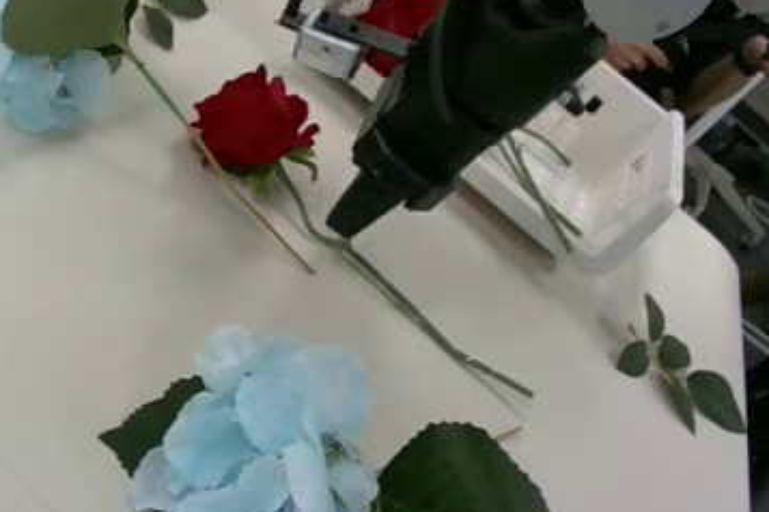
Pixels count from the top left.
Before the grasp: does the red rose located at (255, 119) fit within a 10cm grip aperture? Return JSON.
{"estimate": true}
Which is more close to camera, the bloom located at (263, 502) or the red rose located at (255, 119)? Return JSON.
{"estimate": "bloom"}
